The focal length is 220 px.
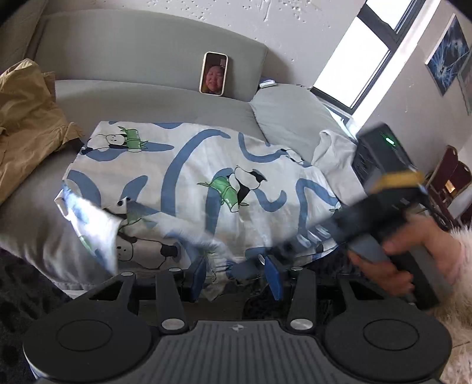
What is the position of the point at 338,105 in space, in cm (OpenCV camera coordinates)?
(63.0, -64.2, 117.7)

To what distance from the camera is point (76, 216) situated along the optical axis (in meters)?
0.18

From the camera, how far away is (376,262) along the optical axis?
151 mm

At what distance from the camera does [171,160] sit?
1.070 feet

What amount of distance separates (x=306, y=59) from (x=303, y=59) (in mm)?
17

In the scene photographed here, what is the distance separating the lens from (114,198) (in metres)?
0.23

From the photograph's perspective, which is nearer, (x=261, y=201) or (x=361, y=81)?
(x=261, y=201)

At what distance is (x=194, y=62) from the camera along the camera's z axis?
61.4 cm

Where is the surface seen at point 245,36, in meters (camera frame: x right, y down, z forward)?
(0.022, -0.633, 0.633)

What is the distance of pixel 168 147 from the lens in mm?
345

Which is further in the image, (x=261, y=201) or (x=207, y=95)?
(x=207, y=95)

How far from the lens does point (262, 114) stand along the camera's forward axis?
0.67 m

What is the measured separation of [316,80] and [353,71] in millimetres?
365

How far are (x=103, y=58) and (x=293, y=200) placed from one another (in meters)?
0.73

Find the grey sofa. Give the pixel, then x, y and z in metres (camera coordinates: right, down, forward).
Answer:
(141, 56), at (-0.319, -0.494, 0.540)

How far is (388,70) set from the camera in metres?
0.94

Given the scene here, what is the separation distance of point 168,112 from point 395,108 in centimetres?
146.7

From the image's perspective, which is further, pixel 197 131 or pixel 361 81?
pixel 361 81
